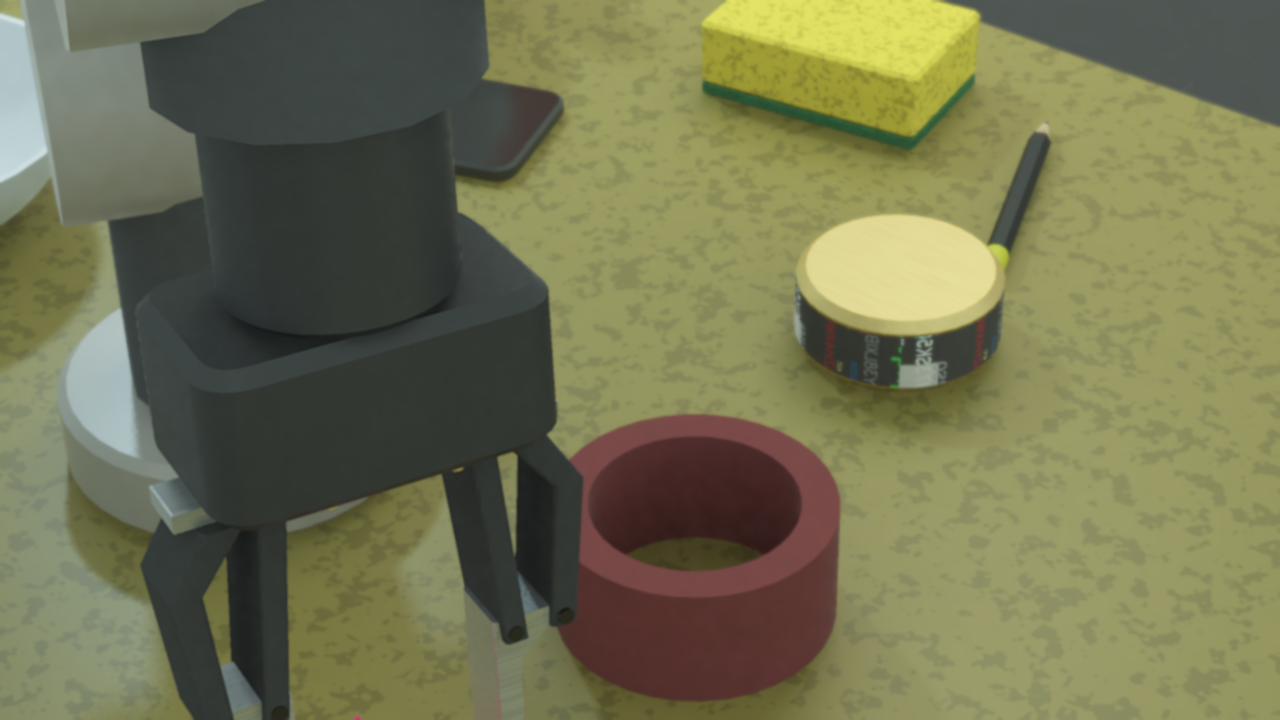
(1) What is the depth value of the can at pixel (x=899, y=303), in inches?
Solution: Close to 42.0 in.
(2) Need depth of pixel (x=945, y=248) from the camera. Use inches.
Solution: About 43.2 in from the camera.
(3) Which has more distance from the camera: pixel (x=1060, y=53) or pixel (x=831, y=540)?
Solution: Pixel (x=1060, y=53) is the farther one.
